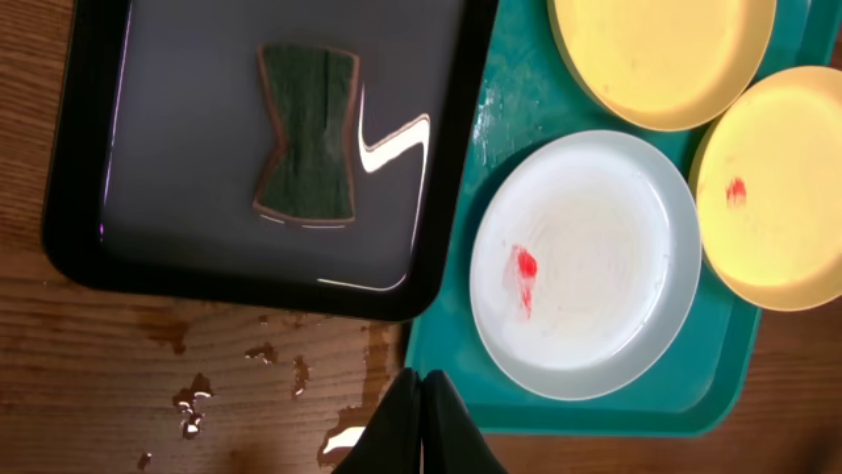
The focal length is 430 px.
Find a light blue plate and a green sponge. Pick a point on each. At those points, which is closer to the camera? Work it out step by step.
Light blue plate: pixel (587, 263), depth ≈ 31.0 cm
Green sponge: pixel (305, 134), depth ≈ 22.0 cm
Compare the depths: 22.0 < 31.0
Answer: green sponge
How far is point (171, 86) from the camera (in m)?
0.22
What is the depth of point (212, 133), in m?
0.23
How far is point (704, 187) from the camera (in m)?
0.33
